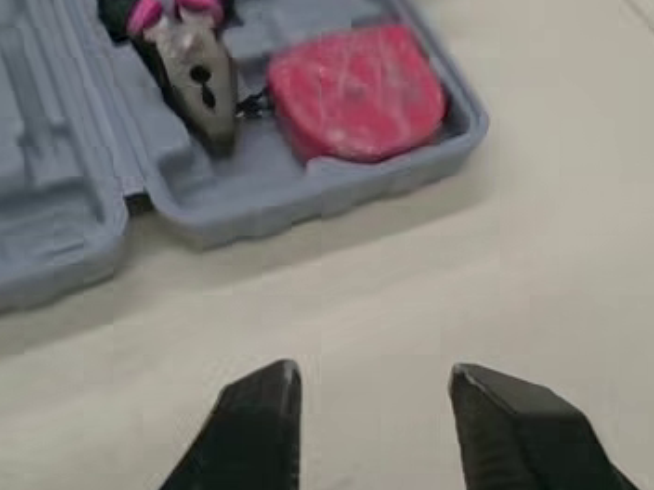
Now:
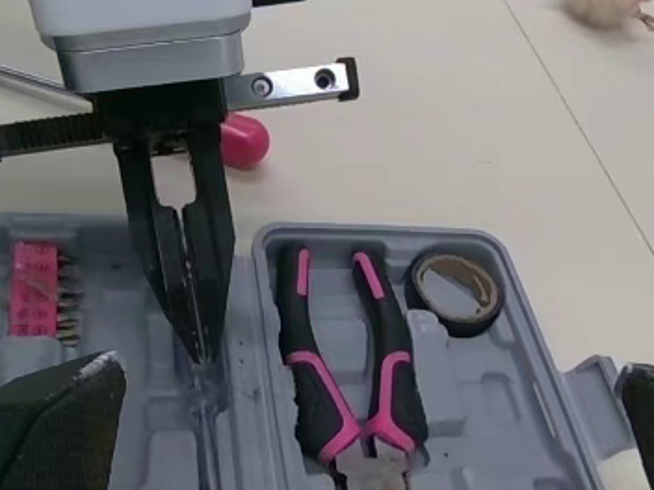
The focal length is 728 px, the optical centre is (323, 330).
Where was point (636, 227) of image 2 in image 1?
out of view
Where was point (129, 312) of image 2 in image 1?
out of view
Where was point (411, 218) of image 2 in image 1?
out of view
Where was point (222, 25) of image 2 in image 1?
out of view
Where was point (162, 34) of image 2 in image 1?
out of view
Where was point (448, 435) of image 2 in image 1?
out of view
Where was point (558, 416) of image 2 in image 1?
out of view
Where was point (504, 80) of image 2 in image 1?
out of view
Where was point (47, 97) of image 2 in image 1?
out of view
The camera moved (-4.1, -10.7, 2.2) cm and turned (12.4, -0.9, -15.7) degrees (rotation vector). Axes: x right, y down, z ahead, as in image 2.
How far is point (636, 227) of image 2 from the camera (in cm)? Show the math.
In image 1: out of view, so can't triangulate
Depth ~ 40.2 cm
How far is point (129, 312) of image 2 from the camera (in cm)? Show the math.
In image 1: out of view, so can't triangulate
Depth ~ 28.2 cm
